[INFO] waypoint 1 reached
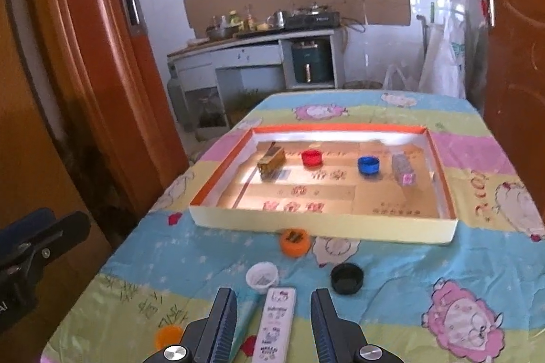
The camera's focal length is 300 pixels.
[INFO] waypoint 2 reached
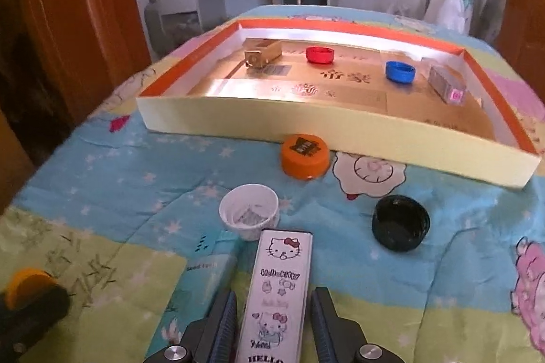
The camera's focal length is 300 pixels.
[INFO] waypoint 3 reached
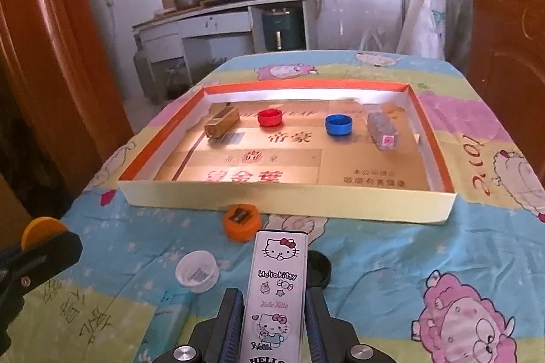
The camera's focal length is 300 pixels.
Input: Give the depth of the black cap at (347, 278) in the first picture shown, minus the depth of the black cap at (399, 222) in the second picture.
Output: 4.5 in.
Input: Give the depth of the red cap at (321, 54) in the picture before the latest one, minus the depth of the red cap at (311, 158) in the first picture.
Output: -5.9 in.
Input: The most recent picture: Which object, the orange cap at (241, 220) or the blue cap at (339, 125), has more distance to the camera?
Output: The blue cap.
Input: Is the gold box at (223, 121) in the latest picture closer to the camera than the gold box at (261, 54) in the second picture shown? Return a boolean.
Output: False
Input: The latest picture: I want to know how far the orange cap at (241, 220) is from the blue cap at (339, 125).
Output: 6.1 in.
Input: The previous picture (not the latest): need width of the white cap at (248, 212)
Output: 1.2 in.
